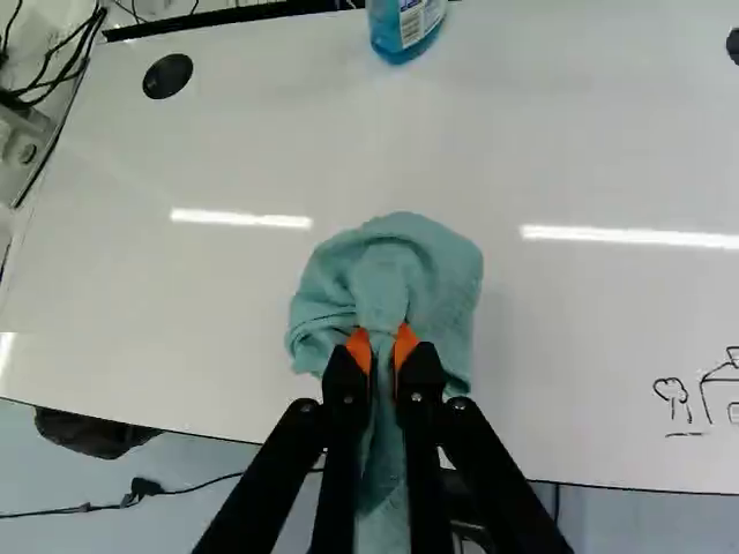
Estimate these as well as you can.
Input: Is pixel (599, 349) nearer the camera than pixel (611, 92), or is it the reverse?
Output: pixel (599, 349)
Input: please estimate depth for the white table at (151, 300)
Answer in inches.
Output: Somewhere near 13.0 inches.
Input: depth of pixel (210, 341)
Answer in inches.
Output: Depth: 12.3 inches.
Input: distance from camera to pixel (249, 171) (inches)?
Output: Approximately 14.2 inches.
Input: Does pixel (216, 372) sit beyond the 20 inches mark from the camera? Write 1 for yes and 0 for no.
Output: 0
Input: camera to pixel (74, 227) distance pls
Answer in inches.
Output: I'd estimate 14.5 inches.
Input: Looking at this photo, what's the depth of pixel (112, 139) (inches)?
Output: Roughly 15.5 inches from the viewpoint.
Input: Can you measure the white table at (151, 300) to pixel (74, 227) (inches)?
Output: approx 7.1 inches
